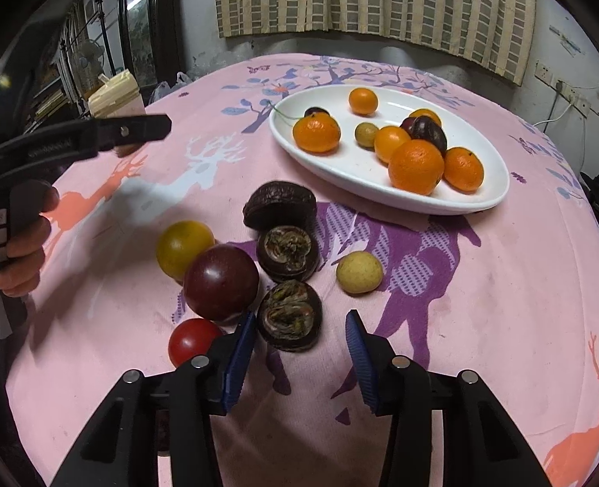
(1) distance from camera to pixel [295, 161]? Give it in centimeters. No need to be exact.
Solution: 21 centimeters.
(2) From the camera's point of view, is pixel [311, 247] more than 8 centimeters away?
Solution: Yes.
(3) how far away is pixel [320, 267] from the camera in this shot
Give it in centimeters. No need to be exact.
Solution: 15 centimeters.
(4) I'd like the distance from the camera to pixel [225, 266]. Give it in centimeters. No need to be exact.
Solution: 11 centimeters.
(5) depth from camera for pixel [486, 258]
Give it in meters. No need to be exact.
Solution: 0.14 meters.
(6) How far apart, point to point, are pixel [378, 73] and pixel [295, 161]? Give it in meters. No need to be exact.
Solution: 0.41 meters.
